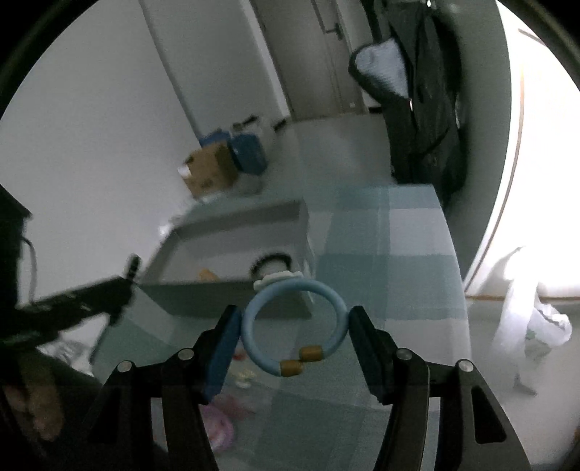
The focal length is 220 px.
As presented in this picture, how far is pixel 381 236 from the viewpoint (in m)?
0.238

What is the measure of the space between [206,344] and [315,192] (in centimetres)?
29.5

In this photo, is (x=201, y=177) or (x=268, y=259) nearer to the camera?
(x=268, y=259)

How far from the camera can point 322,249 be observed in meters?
0.251

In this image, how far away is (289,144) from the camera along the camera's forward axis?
1779 millimetres

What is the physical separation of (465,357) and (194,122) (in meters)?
1.618

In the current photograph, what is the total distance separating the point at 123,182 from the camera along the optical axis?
2.658 ft

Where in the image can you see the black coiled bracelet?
[255, 268]

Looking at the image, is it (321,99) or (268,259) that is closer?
(268,259)

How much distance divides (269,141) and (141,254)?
116.3 cm

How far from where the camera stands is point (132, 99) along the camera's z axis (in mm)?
717

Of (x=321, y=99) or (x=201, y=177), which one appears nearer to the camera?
(x=201, y=177)

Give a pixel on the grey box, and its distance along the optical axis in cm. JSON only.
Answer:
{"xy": [231, 239], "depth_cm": 26.9}

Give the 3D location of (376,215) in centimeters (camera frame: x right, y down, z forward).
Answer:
(10.0, -4.5, 26.4)

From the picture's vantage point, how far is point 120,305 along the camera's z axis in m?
0.117

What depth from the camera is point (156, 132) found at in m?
0.920

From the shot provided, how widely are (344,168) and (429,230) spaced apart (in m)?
1.131

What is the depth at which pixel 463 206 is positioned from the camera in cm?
38.7

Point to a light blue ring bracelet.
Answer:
(293, 325)

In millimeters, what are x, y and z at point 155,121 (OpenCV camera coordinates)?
(-769, -715, 893)
